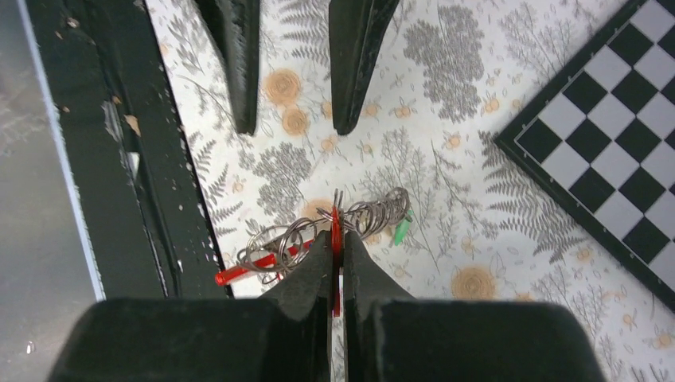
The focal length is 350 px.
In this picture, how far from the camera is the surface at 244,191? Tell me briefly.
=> Somewhere near 359 mm.
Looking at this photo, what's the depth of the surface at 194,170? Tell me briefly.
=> About 363 mm from the camera.
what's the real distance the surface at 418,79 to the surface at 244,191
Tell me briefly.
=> ~220 mm
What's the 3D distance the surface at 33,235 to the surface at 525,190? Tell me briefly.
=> Roughly 515 mm in a straight line.
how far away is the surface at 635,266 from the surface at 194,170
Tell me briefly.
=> I'd say 455 mm.
